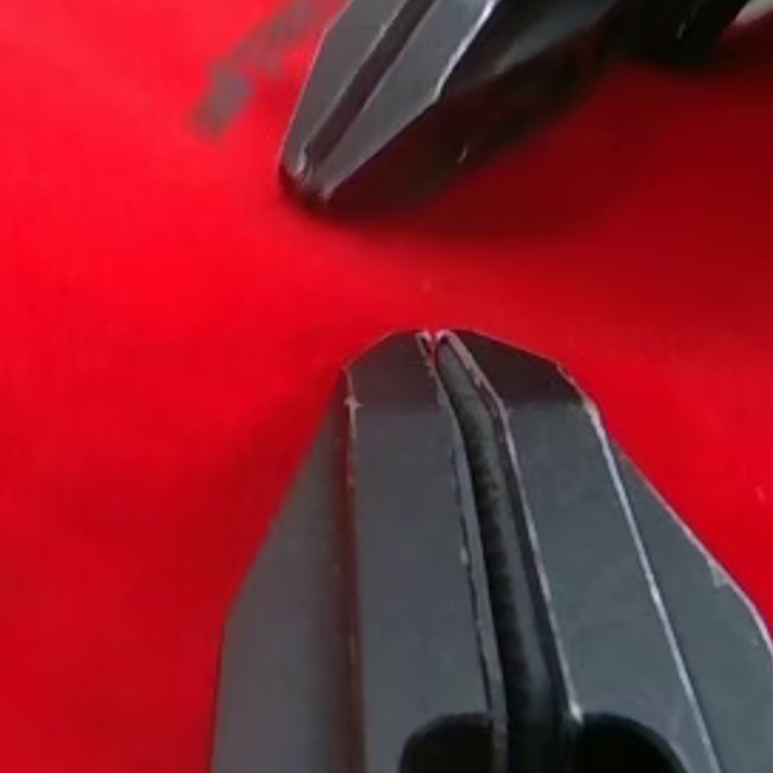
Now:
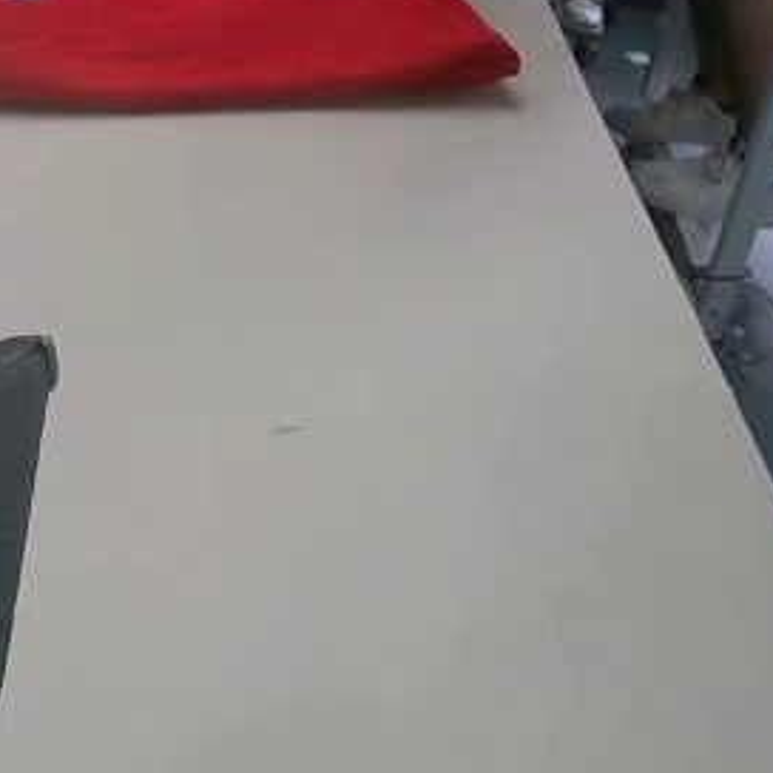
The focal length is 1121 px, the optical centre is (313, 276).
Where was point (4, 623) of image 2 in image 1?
on the gripper
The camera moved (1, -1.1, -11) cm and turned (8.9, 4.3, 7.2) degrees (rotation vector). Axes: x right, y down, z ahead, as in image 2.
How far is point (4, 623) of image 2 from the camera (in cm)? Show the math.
In image 1: it moves with the camera, so can't triangulate
Depth ~ 8.6 cm
